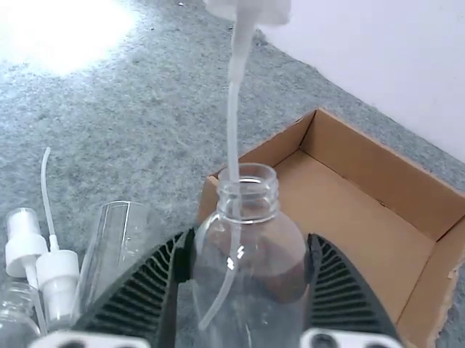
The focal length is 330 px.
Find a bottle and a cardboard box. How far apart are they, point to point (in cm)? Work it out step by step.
Bottle: at (251, 246), depth ≈ 11.6 cm
Cardboard box: at (349, 190), depth ≈ 31.2 cm
Gap in the image plane ≈ 10.1 cm
Depth gap = 31.2 − 11.6 = 19.6 cm
Distance = √(gap in the image plane² + depth gap²) = √(10.1² + 19.6²) = 22.0 cm
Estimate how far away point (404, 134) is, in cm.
40.6
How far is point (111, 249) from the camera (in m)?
0.215
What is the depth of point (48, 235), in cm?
22.3
